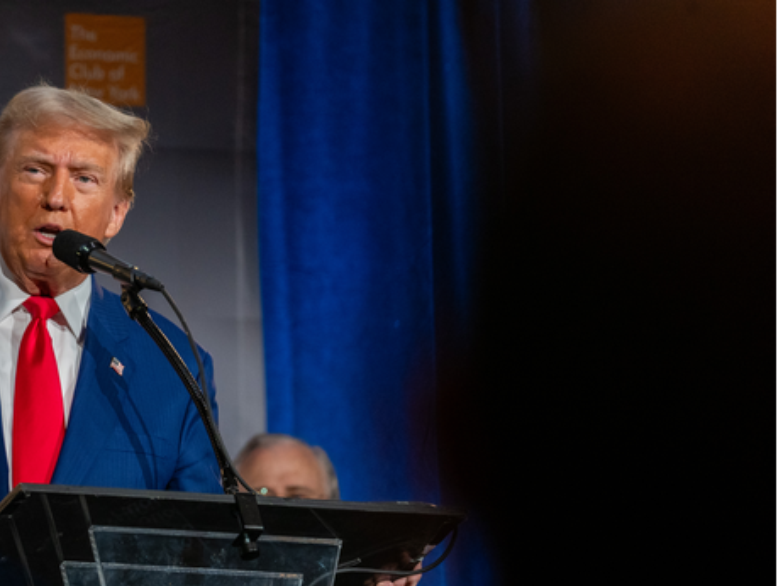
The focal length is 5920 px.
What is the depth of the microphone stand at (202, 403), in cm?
661.1
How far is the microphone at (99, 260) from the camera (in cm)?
670.0
